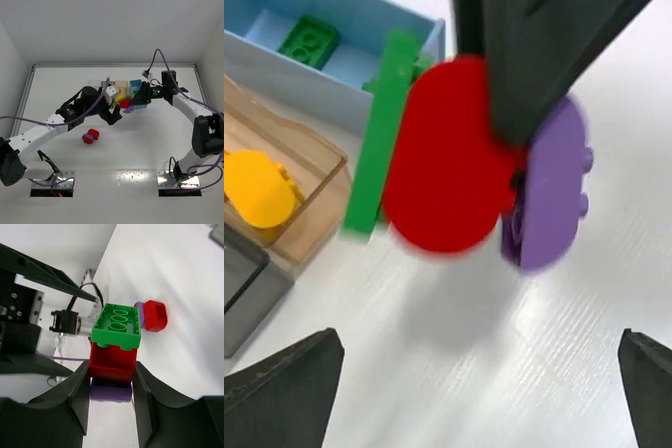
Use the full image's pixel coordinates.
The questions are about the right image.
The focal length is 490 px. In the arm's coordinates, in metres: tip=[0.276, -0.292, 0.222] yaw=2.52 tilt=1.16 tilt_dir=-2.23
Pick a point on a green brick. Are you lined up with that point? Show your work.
Green brick: pixel (309, 39)
Where the gripper would land if lowered straight down: (468, 390)
Offset right in the image ≈ -0.131 m
Offset up in the image ≈ 0.275 m
Image right, in the arm's axes = (cos(yaw), sin(yaw)) = (cos(2.52), sin(2.52)) = (-0.813, 0.582)
Image up, in the arm's axes = (-sin(yaw), cos(yaw)) = (-0.582, -0.813)
Move = offset right × image right + offset up × image up = -0.131 × (-0.813, 0.582) + 0.275 × (-0.582, -0.813) = (-0.054, -0.300) m
Target = tip + move = (0.276, -0.292) + (-0.054, -0.300) = (0.222, -0.592) m
Length of the move = √((-0.054)² + (-0.300)²) = 0.305 m
Lined up (within 0.02 m)? 0.305 ≥ 0.02, so no
